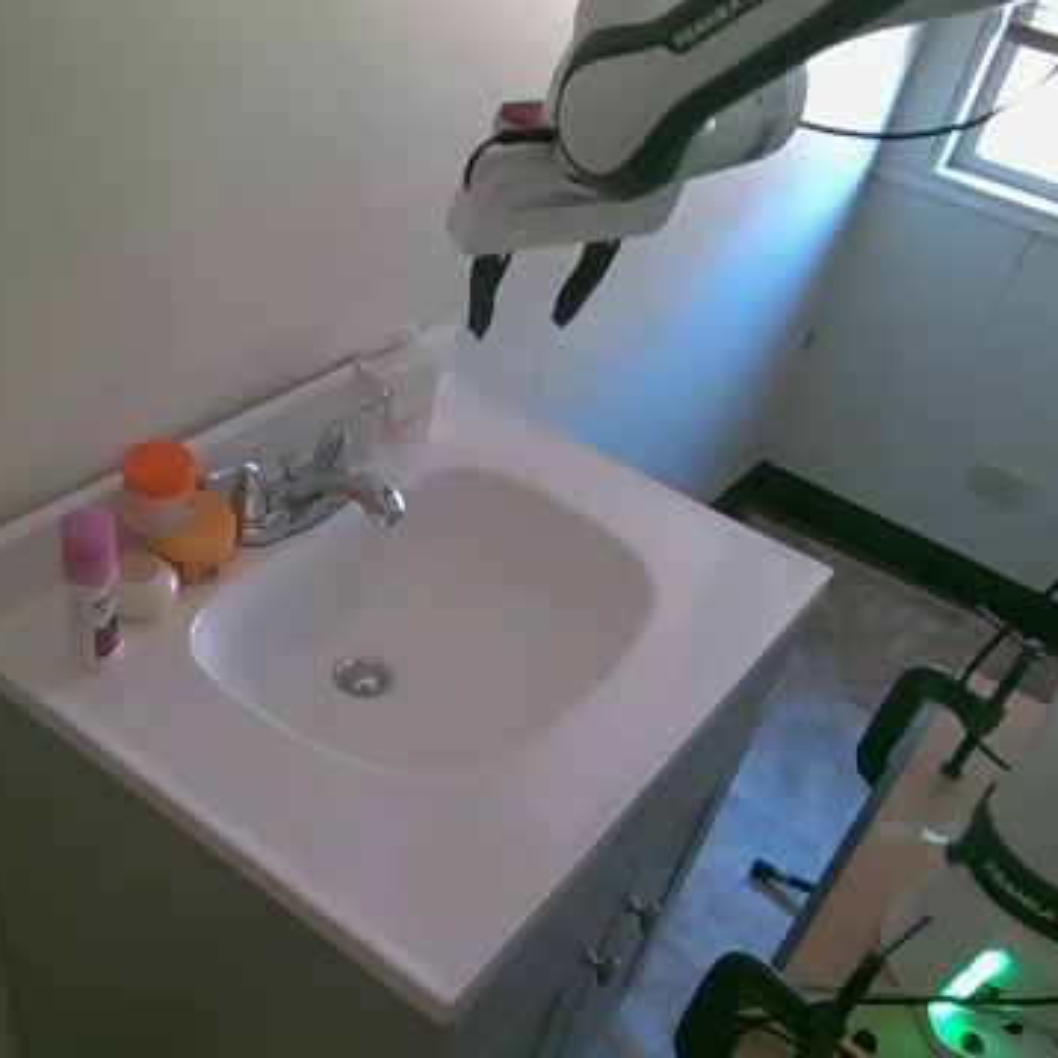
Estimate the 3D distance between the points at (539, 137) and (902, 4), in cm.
30.1
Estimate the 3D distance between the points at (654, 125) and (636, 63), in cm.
3.5
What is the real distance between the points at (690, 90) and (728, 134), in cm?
6.4
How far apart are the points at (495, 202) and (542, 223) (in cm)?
5.6
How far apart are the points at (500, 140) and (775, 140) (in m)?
0.188
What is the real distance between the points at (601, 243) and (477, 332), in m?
0.122
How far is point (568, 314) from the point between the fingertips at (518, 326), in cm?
4.5
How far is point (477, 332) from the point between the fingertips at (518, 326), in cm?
5.0
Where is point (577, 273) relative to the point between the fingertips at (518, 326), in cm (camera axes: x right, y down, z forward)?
4.7, -3.7, -2.7
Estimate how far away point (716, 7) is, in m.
0.634
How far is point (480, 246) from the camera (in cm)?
88.4
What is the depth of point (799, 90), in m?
0.741
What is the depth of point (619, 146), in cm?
69.9
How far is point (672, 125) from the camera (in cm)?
67.7
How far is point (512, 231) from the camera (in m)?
0.887
